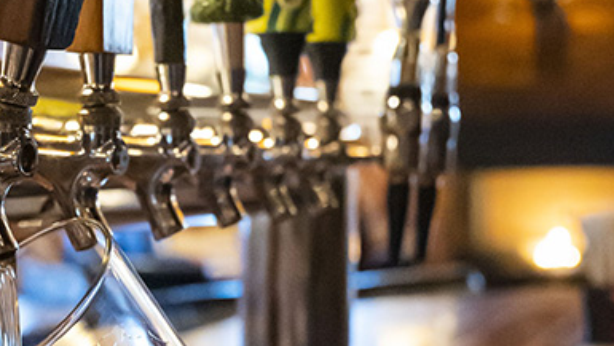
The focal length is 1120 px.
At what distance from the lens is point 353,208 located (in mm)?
1331

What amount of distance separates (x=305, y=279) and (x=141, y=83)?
0.29 meters

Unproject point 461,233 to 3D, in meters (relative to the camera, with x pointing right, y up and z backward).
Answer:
(1.05, -0.42, -7.73)

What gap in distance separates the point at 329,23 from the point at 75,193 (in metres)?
0.39

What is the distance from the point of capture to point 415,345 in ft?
9.97

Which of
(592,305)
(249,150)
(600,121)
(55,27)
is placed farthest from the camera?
(600,121)

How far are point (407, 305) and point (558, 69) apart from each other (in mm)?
3201

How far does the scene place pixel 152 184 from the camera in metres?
0.76

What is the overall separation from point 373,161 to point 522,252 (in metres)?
6.80

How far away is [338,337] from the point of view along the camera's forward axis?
1223 mm

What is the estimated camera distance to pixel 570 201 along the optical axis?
7600 mm

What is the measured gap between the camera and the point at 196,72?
562 cm

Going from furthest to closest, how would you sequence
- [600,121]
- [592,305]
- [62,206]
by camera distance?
[600,121] → [592,305] → [62,206]

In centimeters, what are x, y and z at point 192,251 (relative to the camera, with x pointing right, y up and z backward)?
(-78, -53, -755)

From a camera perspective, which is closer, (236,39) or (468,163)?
(236,39)

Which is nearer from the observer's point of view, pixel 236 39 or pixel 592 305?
pixel 236 39

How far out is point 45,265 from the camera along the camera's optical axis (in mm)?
874

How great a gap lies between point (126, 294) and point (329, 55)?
0.43 metres

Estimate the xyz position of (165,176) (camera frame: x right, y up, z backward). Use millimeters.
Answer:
(-98, -2, -766)

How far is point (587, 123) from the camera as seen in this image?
22.9ft

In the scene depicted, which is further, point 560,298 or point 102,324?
point 560,298

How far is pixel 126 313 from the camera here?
632 millimetres

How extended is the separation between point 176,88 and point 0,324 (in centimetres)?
22
